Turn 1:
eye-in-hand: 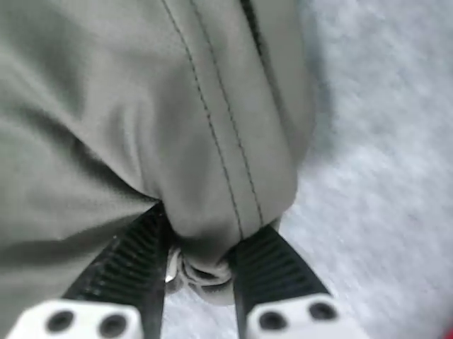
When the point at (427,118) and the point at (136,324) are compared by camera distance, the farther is the point at (427,118).
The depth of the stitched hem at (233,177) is 0.103 metres.
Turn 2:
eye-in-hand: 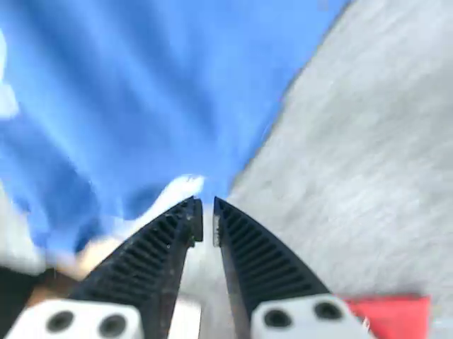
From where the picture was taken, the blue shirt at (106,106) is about 0.175 metres away.
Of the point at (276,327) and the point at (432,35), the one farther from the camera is the point at (432,35).
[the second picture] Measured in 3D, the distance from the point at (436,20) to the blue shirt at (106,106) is 0.163 metres.
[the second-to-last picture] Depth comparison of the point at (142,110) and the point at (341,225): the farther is the point at (341,225).
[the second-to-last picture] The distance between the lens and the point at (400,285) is 0.143 metres.
